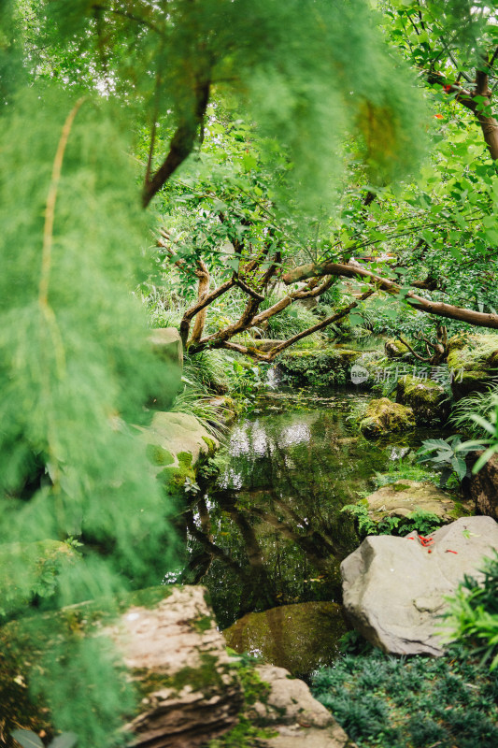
what is distance of the rock in water at (291, 635) to the camera
Give it in metres. Just the number. Answer: 2.59
